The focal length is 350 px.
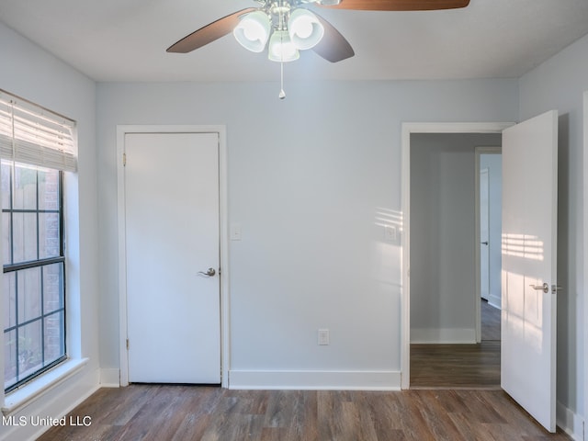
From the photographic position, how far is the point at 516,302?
8.12ft

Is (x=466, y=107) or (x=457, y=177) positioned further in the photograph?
(x=457, y=177)

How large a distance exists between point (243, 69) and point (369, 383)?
255 centimetres

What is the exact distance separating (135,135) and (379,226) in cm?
206

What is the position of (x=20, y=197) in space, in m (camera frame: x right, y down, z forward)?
(-1.70, -0.15, 2.16)

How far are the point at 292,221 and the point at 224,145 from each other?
803 millimetres

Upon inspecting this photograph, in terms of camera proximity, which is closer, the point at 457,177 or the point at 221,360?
the point at 221,360

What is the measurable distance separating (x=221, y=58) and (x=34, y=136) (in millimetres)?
1275

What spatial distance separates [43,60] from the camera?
7.29 ft

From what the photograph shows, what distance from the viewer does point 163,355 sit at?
9.12ft

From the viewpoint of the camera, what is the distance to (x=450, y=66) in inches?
97.0

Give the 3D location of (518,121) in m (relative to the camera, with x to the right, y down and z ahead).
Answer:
(1.75, -0.77, 2.71)

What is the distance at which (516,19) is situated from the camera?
186 centimetres

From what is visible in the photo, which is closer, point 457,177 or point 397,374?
point 397,374

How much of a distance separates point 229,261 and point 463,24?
2177 mm

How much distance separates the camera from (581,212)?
2.11 meters

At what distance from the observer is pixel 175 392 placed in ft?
8.75

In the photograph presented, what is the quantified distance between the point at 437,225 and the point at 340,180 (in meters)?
1.55

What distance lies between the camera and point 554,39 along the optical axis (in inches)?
82.7

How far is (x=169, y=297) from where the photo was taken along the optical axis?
277 cm

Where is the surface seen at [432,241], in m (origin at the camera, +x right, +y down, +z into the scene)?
(1.47, 0.22, 3.69)
